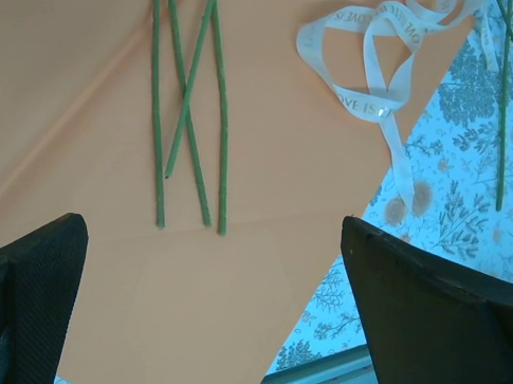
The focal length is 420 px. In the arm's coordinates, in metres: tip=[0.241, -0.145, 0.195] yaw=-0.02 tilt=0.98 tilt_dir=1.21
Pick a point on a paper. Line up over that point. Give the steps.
Paper: at (185, 312)
Spot straight below the gripper: (105, 203)
Offset right in the image: about 0.067 m
Offset up in the image: about -0.093 m
Image right, in the arm's axes = (cos(yaw), sin(yaw)) = (cos(-0.02), sin(-0.02)) = (1.000, -0.020)
Image up, in the arm's axes = (-sin(yaw), cos(yaw)) = (0.020, 1.000)
Move = offset right * image right + offset up * image up = 0.067 * (1.000, -0.020) + (-0.093) * (0.020, 1.000) = (0.065, -0.094) m
New position = tip + move = (0.241, -0.145) + (0.065, -0.094) = (0.306, -0.239) m
Length of the move = sqrt(0.065^2 + (-0.094)^2) = 0.114 m
Lined up to begin with (within 0.02 m)? 0.114 >= 0.02, so no
